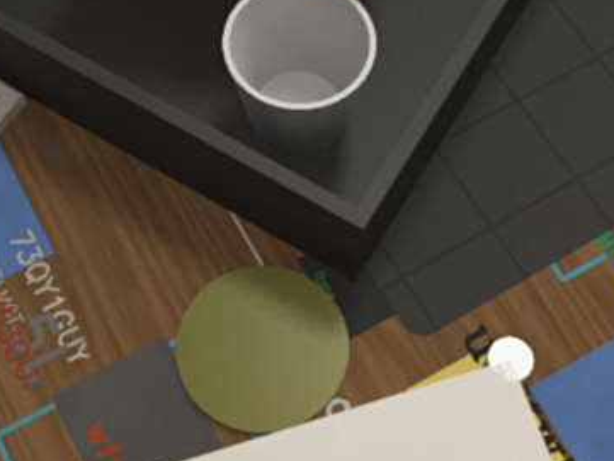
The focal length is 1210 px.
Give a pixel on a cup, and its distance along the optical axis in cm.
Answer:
(298, 62), 69.2 cm

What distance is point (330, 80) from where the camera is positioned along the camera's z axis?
0.69m

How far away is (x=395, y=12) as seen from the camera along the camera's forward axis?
0.72 meters

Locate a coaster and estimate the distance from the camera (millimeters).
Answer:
(262, 349), 639 millimeters

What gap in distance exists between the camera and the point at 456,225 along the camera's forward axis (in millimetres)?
671

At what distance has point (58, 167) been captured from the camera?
2.235ft

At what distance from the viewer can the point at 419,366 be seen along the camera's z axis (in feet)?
2.10
